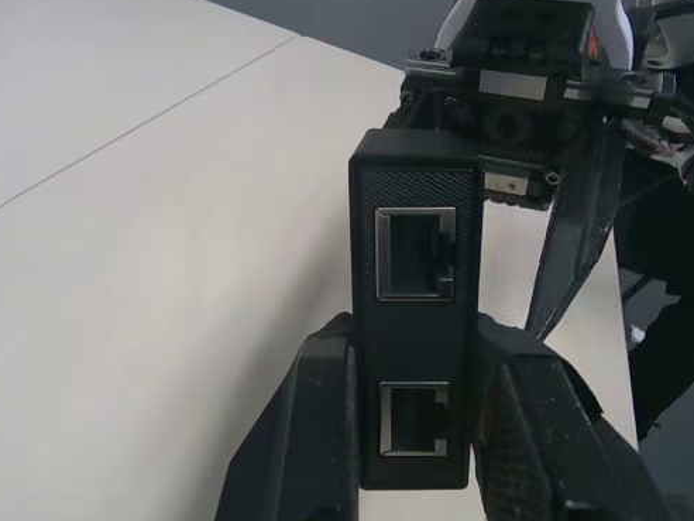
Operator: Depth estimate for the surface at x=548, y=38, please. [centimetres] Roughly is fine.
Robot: ~15 cm.
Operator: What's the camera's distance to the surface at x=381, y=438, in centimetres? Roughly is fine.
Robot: ~9 cm.
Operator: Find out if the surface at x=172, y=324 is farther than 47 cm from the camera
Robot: No.
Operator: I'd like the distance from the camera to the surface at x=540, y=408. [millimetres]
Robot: ~65 mm.
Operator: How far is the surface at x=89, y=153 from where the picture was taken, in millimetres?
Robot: ~394 mm.
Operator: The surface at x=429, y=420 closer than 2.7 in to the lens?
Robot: No.
